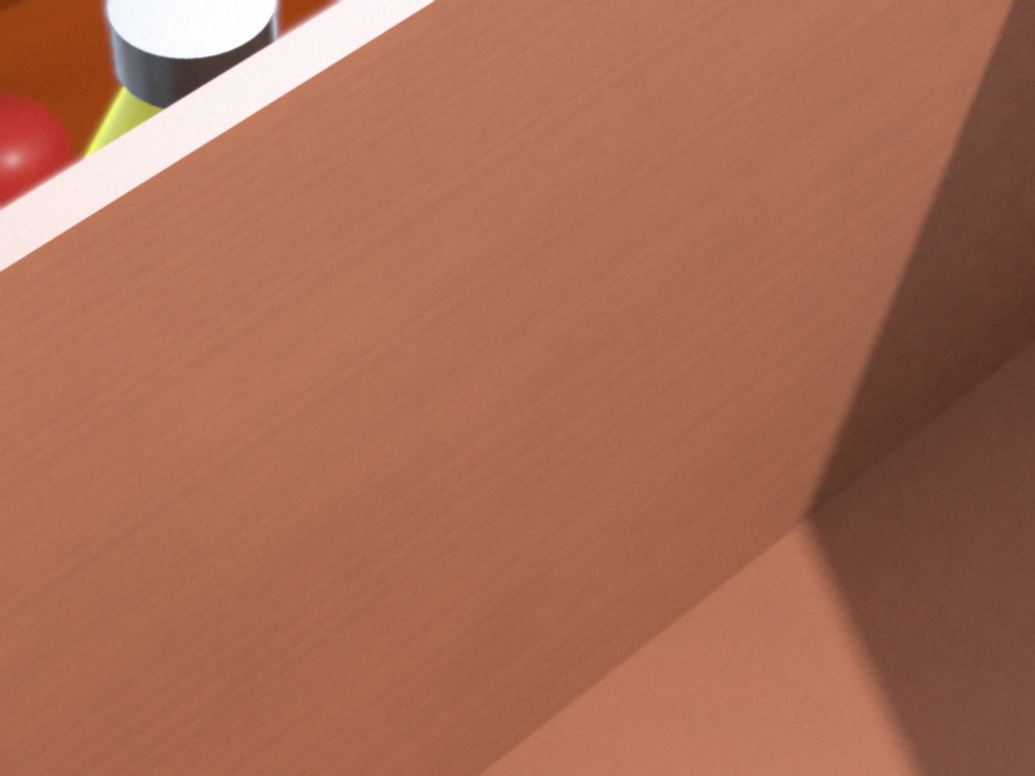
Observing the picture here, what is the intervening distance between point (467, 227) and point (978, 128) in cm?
16.5

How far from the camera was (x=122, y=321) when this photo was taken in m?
0.526

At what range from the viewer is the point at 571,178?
0.600 m

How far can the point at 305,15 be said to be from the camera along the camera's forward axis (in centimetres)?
206.1

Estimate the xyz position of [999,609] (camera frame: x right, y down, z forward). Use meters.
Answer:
(0.106, 0.049, 0.732)

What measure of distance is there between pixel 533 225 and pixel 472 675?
0.117 metres

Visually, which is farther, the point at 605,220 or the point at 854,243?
the point at 854,243

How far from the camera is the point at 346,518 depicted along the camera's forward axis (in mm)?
607

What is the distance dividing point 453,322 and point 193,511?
6.1cm

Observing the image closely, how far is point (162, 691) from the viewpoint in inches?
23.38

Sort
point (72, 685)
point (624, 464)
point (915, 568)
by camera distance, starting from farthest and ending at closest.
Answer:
1. point (915, 568)
2. point (624, 464)
3. point (72, 685)

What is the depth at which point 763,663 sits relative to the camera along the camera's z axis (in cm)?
72.2

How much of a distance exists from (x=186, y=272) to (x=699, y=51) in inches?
4.85

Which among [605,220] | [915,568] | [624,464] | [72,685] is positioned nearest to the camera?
[72,685]

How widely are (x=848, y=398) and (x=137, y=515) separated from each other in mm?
221

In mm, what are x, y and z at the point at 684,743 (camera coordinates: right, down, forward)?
(36, 76, 707)

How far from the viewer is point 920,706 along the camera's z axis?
713 millimetres

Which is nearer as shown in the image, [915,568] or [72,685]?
[72,685]

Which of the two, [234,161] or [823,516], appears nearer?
[234,161]

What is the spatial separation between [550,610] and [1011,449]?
13.7 centimetres

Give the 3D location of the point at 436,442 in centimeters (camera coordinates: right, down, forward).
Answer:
(-1.5, 1.0, 61.6)

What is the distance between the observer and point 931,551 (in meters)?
0.743

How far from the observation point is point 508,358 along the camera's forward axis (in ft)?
2.027
